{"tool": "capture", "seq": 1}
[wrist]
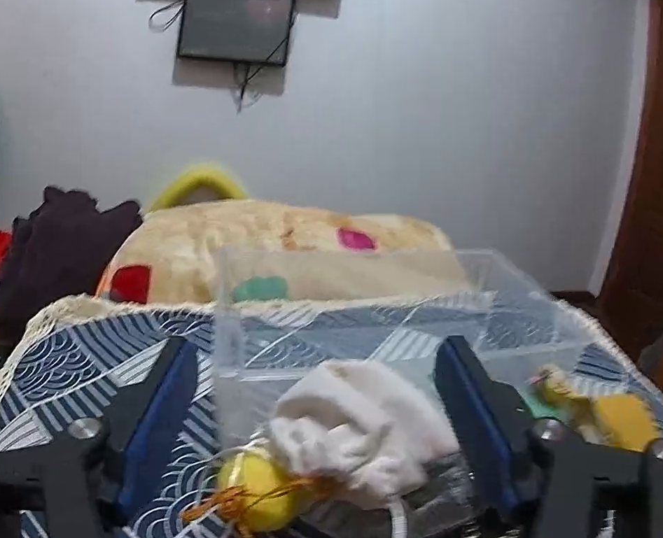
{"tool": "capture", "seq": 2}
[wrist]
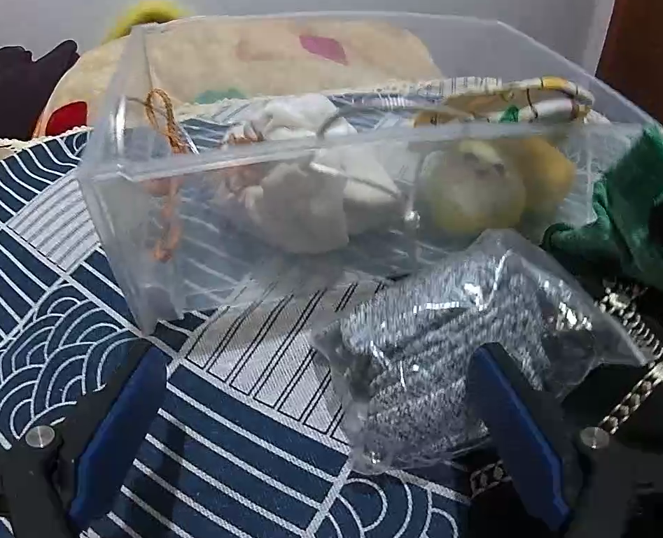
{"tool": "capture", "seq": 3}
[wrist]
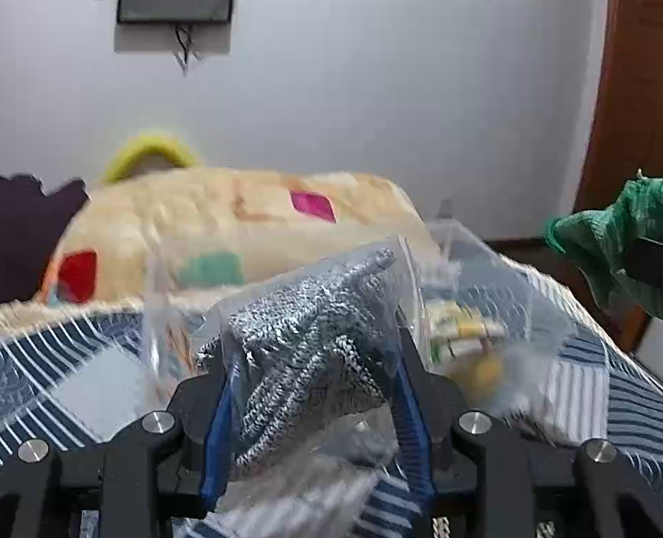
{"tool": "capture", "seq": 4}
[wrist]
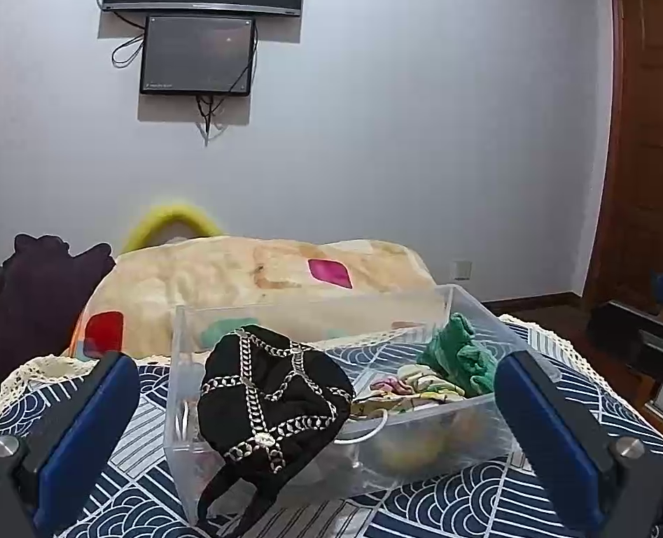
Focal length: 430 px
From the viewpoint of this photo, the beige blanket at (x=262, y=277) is 0.80 metres away.
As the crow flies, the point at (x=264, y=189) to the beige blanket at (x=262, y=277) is 0.87 metres.
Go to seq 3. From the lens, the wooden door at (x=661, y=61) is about 1.42 metres away.
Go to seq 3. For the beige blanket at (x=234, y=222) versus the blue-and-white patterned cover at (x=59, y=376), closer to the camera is the blue-and-white patterned cover.
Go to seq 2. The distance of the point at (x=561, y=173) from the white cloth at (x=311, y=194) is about 0.11 metres.
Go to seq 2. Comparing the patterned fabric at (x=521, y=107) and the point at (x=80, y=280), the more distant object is the point at (x=80, y=280).
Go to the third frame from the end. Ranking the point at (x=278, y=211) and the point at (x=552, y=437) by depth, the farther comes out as the point at (x=278, y=211).
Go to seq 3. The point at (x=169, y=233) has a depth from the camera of 0.67 metres.
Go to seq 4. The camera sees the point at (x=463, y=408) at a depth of 0.24 metres.
